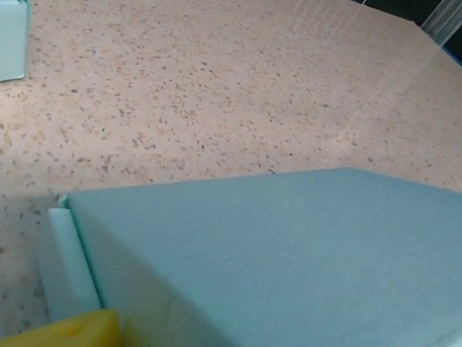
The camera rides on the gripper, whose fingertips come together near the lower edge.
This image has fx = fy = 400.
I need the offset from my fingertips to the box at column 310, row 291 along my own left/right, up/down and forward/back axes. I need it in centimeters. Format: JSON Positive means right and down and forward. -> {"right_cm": 1.9, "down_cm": -1.9, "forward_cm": -0.7}
